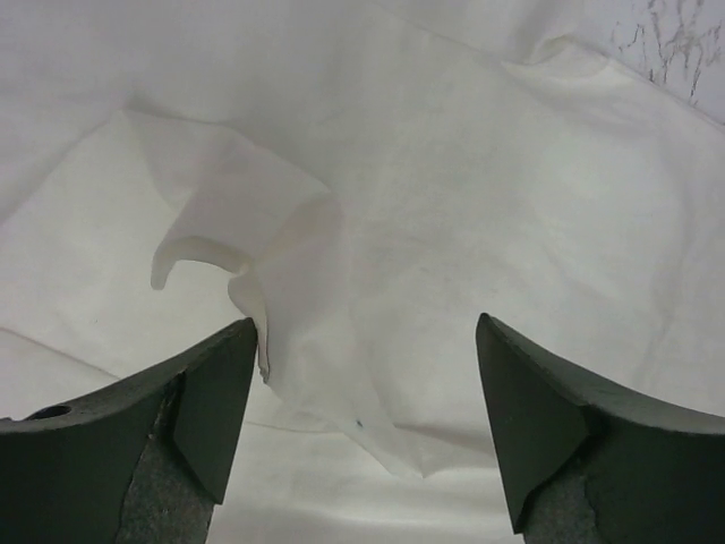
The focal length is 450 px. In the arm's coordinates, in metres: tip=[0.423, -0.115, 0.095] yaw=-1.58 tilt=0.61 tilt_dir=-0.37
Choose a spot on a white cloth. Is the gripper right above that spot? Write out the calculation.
White cloth: at (381, 184)
Going straight down, the gripper lands at: (329, 265)
Offset right in the picture ≈ 0.028 m
Offset up in the picture ≈ 0.038 m
Picture right, in the arm's axes = (cos(yaw), sin(yaw)) = (cos(-1.58), sin(-1.58)) = (-0.009, -1.000)
Picture up, in the arm's axes = (-sin(yaw), cos(yaw)) = (1.000, -0.009)
Move = offset right * picture right + offset up * picture up = 0.028 * (-0.009, -1.000) + 0.038 * (1.000, -0.009) = (0.038, -0.028) m
New position = tip + move = (0.423, -0.115) + (0.038, -0.028) = (0.461, -0.143) m
Length of the move = sqrt(0.038^2 + (-0.028)^2) = 0.047 m
Lined up (within 0.02 m)? 0.047 >= 0.02, so no
